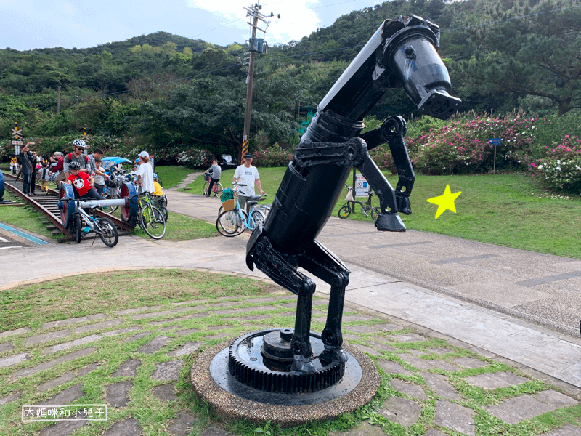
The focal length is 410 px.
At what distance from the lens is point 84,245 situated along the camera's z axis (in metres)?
8.69

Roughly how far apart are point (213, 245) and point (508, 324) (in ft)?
19.6

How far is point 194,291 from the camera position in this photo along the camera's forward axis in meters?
5.24

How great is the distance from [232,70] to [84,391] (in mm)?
57133

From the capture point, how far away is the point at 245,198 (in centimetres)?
985

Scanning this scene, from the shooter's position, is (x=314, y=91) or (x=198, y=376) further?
(x=314, y=91)

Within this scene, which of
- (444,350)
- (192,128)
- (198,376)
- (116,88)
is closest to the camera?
(198,376)

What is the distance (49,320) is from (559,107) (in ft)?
94.5

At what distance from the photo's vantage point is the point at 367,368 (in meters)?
2.94

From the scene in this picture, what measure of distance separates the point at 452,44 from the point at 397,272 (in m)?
46.5

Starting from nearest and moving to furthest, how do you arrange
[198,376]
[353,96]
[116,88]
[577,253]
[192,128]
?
[353,96] → [198,376] → [577,253] → [192,128] → [116,88]

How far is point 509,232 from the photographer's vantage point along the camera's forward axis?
1085cm

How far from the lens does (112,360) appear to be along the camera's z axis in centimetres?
312

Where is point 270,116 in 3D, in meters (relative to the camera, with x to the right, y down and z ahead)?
(-1.55, -7.85, 32.12)

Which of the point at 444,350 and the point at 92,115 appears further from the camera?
the point at 92,115

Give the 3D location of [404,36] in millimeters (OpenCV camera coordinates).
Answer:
(562, -897, 2051)

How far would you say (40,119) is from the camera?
5131cm

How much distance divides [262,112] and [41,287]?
93.2 feet

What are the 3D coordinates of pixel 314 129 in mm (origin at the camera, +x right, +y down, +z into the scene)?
(144, -539, 2529)

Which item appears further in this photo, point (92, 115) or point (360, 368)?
point (92, 115)

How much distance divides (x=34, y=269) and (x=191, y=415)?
5173mm

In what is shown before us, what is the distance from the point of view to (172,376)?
2928 millimetres

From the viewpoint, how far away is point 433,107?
1900 mm
